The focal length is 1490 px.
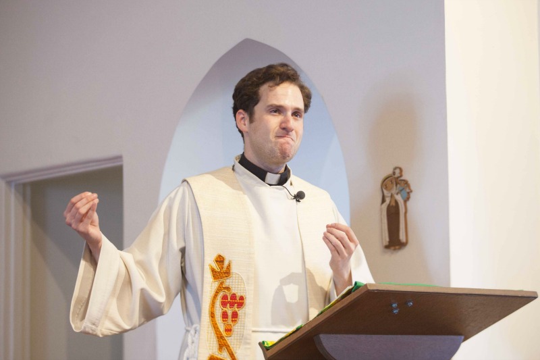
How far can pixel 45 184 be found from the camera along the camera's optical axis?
14461 millimetres

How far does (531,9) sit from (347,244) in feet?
15.1

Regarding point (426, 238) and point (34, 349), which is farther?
point (34, 349)

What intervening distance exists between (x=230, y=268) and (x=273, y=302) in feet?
0.81

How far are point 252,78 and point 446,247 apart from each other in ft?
5.36

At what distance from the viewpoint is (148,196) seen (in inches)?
455

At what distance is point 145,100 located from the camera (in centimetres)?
1176

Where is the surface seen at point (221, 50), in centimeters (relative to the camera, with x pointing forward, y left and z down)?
(1102, 36, -96)

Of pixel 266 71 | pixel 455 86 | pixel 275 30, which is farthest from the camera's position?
pixel 275 30

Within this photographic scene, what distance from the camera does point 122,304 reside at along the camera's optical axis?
21.1 feet

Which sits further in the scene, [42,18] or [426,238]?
[42,18]

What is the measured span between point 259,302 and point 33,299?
24.9 ft

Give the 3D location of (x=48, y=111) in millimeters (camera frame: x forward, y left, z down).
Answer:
(12945, 1920, -590)

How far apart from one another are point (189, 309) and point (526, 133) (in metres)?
3.55

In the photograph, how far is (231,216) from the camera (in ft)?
23.4

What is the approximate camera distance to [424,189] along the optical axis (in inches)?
335

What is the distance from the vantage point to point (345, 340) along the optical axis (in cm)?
496

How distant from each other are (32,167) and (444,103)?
550 cm

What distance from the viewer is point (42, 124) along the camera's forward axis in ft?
42.7

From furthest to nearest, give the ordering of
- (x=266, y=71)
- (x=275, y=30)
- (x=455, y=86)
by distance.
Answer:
(x=275, y=30) → (x=455, y=86) → (x=266, y=71)

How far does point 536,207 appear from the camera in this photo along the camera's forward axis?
31.7 feet

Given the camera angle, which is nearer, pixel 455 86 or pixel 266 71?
pixel 266 71

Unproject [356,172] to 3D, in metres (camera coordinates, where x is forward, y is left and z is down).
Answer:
(9.13, -0.53, -0.05)
